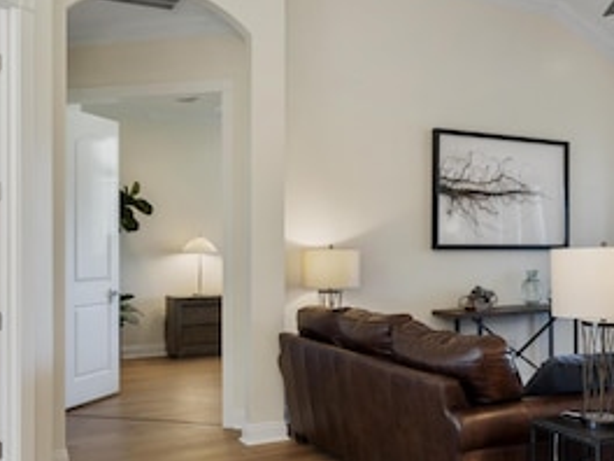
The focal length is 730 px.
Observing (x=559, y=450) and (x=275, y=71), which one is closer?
(x=559, y=450)

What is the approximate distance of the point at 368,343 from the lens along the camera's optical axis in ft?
12.7

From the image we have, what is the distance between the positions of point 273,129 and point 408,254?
155 centimetres

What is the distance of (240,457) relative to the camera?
4.64 metres

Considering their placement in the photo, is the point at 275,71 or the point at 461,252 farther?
the point at 461,252

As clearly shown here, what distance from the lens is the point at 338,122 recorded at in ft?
18.3

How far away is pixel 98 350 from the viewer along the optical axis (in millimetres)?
6551

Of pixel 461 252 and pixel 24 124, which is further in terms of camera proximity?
pixel 461 252

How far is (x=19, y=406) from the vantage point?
12.4ft

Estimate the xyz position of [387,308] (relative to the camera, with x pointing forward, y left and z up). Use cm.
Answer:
(570, -65, -61)

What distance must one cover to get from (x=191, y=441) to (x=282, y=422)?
0.63 metres

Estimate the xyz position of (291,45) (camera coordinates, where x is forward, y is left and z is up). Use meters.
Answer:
(5.45, 0.08, 1.35)

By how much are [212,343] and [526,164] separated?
4481 millimetres

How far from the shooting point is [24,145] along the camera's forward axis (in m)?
3.80

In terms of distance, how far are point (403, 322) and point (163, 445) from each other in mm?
2123

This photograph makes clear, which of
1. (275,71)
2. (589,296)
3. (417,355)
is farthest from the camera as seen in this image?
(275,71)

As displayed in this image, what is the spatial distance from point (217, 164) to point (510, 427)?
7168 millimetres

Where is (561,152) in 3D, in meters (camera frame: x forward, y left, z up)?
(6.47, -2.35, 0.72)

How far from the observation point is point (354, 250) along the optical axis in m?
5.32

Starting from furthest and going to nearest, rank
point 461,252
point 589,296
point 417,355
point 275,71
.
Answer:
1. point 461,252
2. point 275,71
3. point 417,355
4. point 589,296

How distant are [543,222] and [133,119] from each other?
5.34m

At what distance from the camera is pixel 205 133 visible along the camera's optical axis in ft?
31.7

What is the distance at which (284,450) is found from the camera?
15.5ft
